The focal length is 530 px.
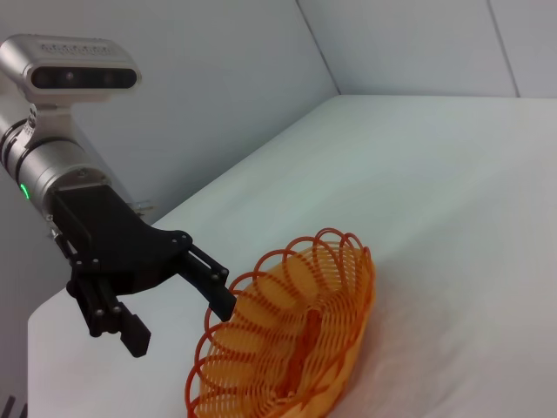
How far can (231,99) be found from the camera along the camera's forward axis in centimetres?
84.2

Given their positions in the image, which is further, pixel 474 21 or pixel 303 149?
pixel 303 149

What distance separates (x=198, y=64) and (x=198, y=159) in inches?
5.76

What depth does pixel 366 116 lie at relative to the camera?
743mm

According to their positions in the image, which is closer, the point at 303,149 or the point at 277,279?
the point at 277,279

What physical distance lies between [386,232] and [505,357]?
18.1cm

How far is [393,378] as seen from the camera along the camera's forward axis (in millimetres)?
335

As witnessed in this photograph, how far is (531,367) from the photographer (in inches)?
11.57

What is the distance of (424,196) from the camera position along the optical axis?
1.614 ft

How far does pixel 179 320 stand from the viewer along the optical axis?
20.96 inches

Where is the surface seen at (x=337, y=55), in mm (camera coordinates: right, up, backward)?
(83, 243, -830)

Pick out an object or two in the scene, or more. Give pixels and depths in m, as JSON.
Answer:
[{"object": "basket", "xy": [296, 340], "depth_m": 0.404}]

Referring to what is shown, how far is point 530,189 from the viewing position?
42.2cm

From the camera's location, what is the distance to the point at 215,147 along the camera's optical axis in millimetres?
853

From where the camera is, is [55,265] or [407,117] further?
[55,265]

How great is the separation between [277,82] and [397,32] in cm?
25.2

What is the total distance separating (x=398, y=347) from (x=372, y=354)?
18 mm

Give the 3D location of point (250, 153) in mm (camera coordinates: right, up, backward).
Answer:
(-57, 95, -880)
